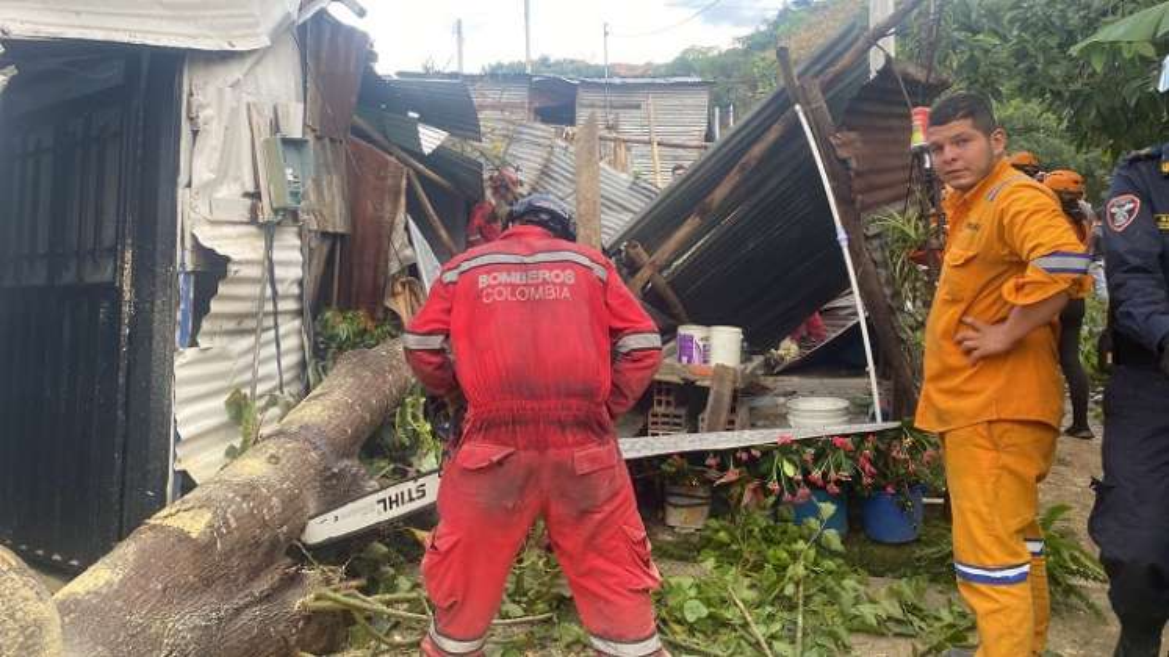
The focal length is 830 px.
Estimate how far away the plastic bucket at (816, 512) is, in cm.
455.1
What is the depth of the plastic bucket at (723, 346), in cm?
505.1
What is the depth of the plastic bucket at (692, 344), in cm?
512.1
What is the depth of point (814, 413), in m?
4.820
